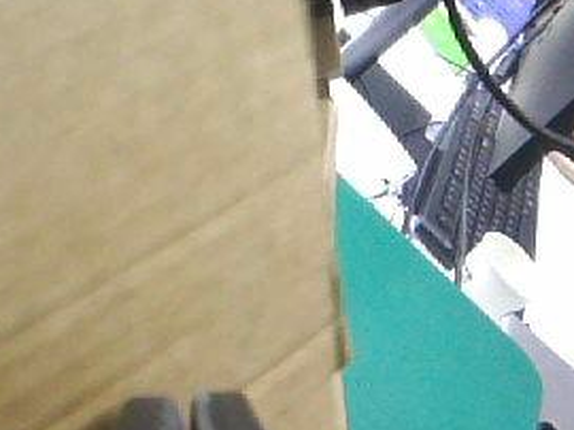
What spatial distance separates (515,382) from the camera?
2.770 feet

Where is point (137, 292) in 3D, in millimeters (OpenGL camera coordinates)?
(-17, -9, -118)

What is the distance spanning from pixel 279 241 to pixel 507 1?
52.26 inches

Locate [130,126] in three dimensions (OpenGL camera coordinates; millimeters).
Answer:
(-17, 10, -115)

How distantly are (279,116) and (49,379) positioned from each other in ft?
0.149

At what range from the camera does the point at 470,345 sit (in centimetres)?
82.9

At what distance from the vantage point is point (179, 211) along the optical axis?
0.122 m

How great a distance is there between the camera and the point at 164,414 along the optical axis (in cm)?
10.9

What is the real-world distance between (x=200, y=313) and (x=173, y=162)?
1.9cm

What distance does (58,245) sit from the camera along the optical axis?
0.109 m

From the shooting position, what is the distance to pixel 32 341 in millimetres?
108

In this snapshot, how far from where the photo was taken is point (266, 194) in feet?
0.440

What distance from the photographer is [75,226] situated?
110mm

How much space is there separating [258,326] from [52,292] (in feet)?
0.113

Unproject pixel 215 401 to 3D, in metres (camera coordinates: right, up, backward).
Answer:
(-0.008, -0.020, -0.112)

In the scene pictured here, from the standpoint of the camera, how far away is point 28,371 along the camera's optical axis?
0.108 meters
